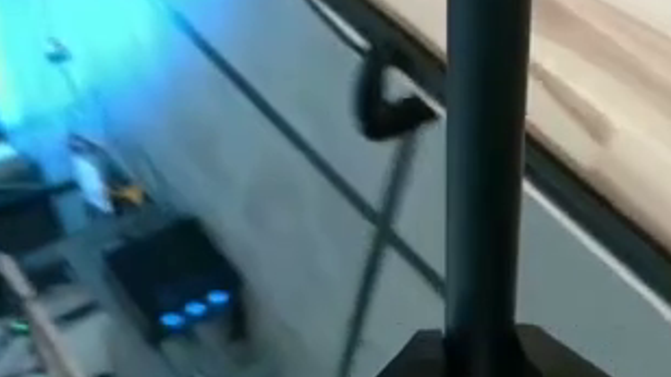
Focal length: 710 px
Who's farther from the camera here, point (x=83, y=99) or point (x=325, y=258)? point (x=83, y=99)
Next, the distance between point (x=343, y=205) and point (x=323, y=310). around 2.1 feet
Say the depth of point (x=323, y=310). around 9.5 feet
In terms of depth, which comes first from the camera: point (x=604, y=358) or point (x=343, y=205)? point (x=604, y=358)
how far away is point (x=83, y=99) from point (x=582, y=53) around 14.0 feet
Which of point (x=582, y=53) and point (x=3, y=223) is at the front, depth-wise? point (x=582, y=53)
